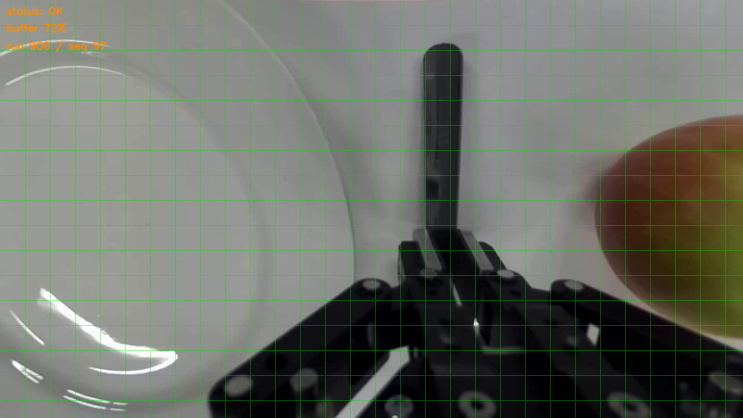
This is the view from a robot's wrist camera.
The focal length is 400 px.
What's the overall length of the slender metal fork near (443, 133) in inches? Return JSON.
{"estimate_in": 3.0}

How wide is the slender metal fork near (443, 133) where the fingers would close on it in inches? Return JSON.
{"estimate_in": 0.6}

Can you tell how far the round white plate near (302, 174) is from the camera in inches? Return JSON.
{"estimate_in": 6.8}

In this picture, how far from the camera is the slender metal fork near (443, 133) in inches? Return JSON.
{"estimate_in": 6.3}

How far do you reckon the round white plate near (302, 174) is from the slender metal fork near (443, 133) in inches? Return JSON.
{"estimate_in": 2.4}

